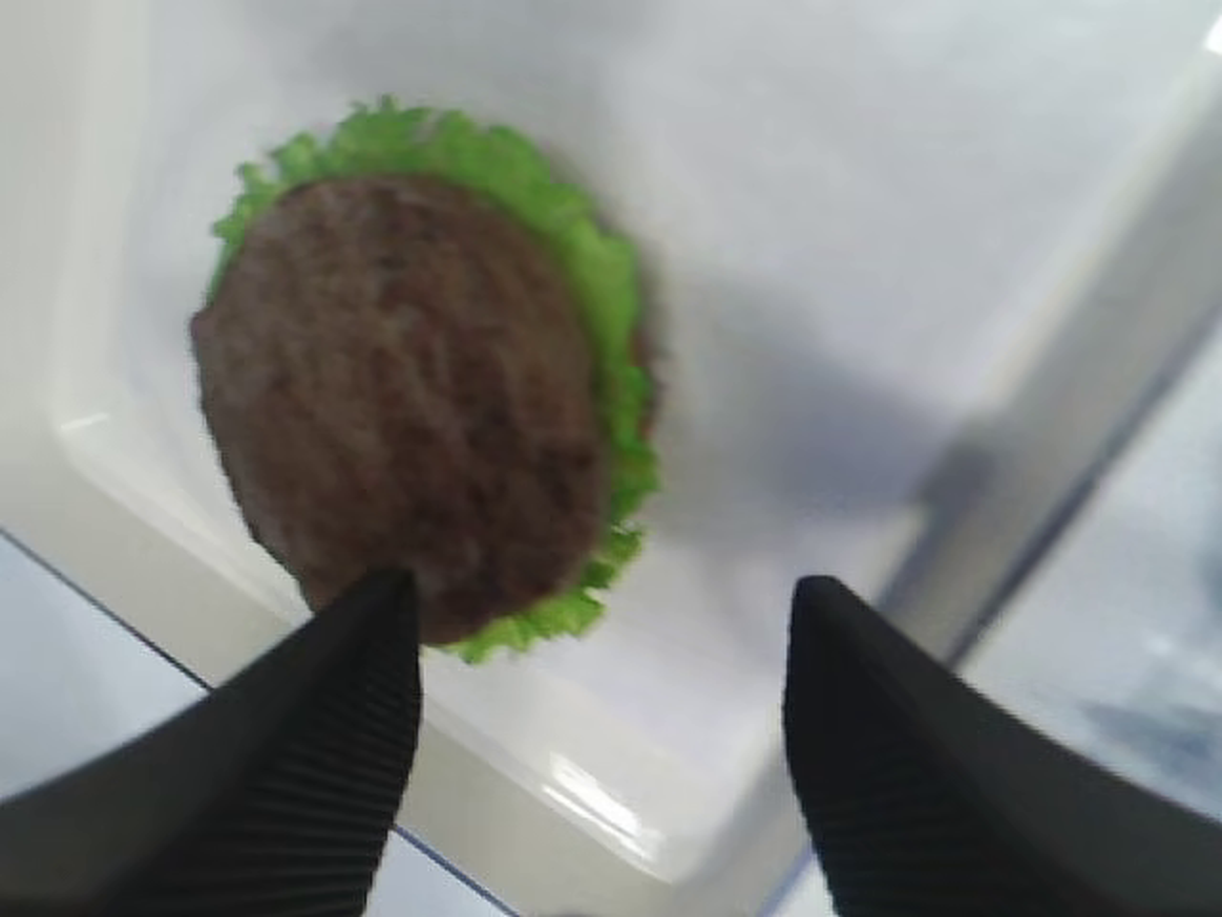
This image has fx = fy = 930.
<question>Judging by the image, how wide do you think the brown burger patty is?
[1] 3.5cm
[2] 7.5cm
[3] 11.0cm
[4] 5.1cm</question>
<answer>[2] 7.5cm</answer>
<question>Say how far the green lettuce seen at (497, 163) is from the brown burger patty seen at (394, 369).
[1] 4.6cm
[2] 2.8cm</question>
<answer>[1] 4.6cm</answer>
